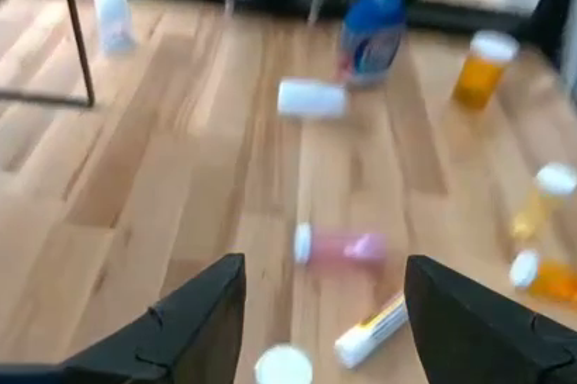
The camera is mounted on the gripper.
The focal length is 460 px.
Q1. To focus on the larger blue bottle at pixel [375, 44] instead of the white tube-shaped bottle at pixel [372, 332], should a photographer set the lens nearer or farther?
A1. farther

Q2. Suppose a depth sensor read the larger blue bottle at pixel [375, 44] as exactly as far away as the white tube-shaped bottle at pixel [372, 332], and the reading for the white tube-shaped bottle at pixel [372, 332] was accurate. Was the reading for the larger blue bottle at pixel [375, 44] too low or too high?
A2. too low

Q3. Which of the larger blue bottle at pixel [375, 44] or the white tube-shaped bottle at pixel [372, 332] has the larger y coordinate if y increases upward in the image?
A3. the larger blue bottle

